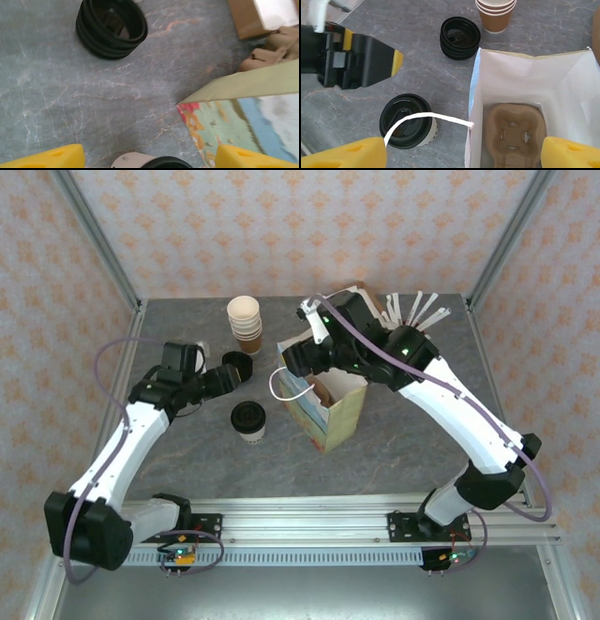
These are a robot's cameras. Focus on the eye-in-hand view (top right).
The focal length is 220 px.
The brown cardboard cup carrier at [512, 147] lies at roughly 39 centimetres from the camera.
With respect to the fingers, the brown cardboard cup carrier at [512, 147] is located on the right.
The vertical component of the brown cardboard cup carrier at [512, 147]'s offset from the gripper axis, in the wrist image, is 23 centimetres down.
